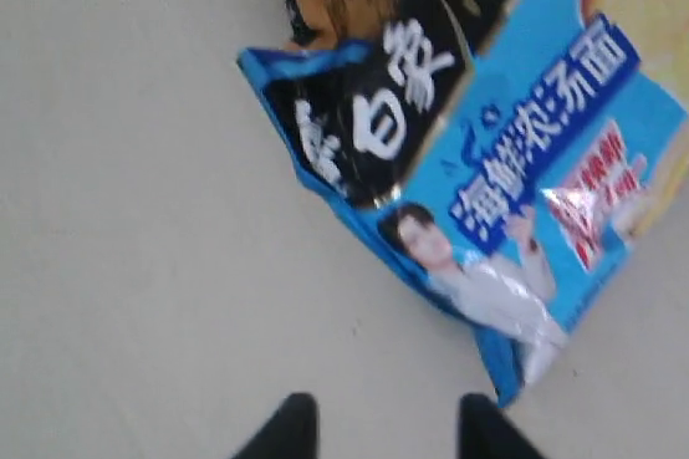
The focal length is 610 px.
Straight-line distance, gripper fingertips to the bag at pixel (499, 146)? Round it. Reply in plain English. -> The bag at pixel (499, 146) sits 4 inches from the gripper's fingertips.
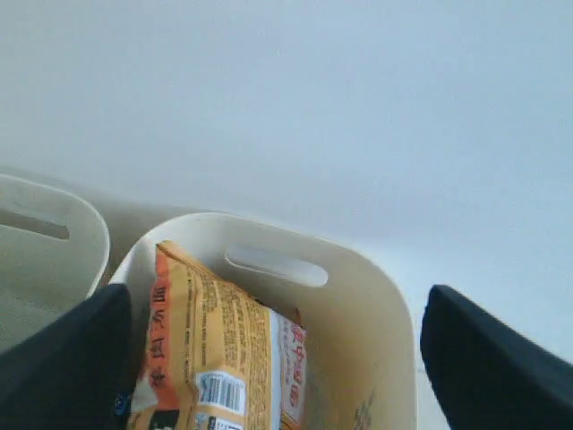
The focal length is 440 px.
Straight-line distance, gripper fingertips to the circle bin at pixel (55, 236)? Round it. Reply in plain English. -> The circle bin at pixel (55, 236) sits 10 inches from the gripper's fingertips.
